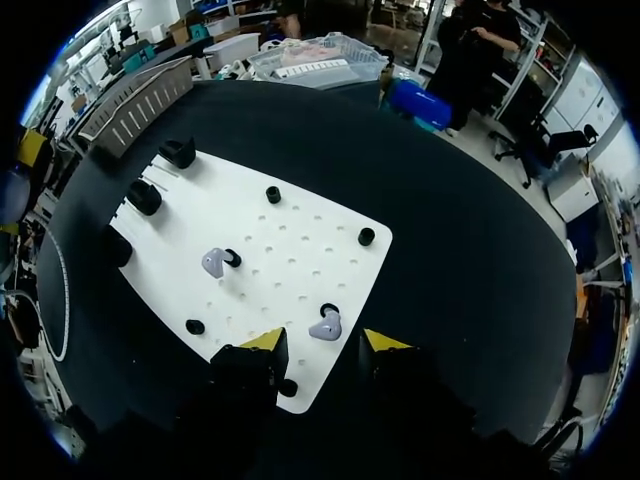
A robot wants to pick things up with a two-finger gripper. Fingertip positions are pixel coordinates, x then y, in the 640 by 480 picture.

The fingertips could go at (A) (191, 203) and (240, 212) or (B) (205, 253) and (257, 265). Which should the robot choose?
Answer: B

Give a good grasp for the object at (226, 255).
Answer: [[201, 255], [260, 278]]

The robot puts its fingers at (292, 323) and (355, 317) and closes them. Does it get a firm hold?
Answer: Yes

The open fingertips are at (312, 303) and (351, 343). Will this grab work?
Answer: Yes

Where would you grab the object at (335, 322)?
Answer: [[299, 328], [349, 320]]

